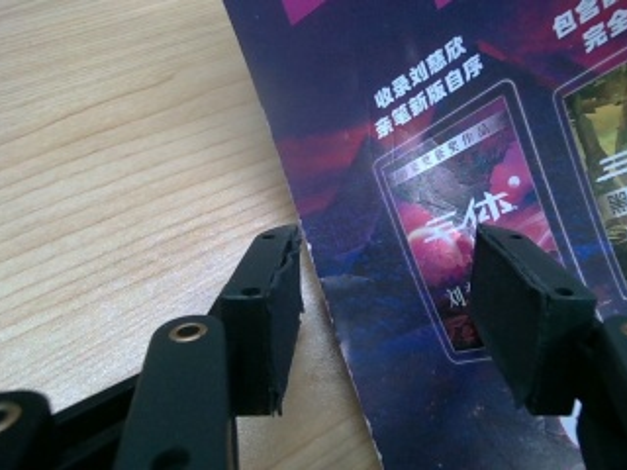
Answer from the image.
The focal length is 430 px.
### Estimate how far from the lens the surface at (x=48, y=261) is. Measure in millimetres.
123 mm

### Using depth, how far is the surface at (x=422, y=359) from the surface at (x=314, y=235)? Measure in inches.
1.7 in

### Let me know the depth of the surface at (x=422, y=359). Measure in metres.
0.086 m

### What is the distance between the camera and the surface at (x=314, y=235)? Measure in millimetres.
114 mm

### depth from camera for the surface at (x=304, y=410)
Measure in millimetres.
100 mm

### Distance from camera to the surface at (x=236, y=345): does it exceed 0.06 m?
Yes

